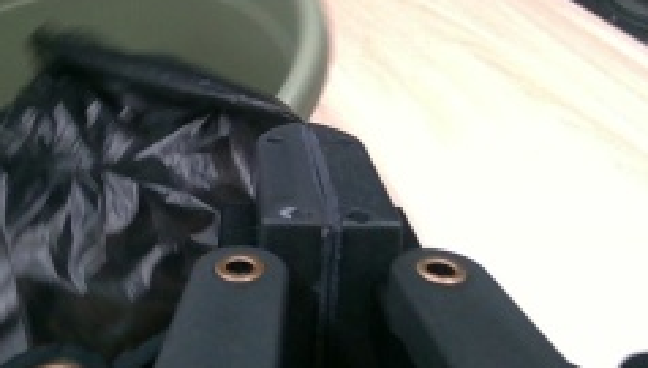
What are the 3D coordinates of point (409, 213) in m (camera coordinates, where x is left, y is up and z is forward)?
(-0.051, -0.018, 0.380)

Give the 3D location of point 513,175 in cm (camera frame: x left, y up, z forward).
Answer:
(-11.8, 0.6, 39.6)

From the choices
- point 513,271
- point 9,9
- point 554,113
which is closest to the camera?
point 9,9

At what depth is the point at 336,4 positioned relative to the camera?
1.800ft

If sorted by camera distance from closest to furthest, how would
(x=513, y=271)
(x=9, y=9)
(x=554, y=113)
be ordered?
(x=9, y=9) → (x=513, y=271) → (x=554, y=113)

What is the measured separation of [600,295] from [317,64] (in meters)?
0.231

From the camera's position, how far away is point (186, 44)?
0.917ft

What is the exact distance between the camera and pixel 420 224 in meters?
0.374

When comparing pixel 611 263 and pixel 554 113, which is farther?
pixel 554 113

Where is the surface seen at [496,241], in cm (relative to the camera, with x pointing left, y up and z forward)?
(-9.8, -3.2, 36.3)

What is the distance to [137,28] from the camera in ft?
0.917

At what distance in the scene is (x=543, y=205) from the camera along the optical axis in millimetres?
380

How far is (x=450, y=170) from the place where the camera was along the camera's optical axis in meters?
0.402

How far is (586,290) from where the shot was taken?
0.339 meters

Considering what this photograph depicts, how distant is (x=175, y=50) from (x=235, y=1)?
4.8 centimetres

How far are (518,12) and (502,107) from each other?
5.04 inches

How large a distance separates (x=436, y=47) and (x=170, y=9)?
0.276 m

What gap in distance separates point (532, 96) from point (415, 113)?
84 mm

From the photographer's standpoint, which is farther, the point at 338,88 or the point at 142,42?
the point at 338,88

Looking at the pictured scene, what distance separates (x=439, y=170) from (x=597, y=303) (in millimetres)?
118

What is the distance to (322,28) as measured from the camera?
7.64 inches

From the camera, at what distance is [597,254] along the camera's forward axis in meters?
0.355
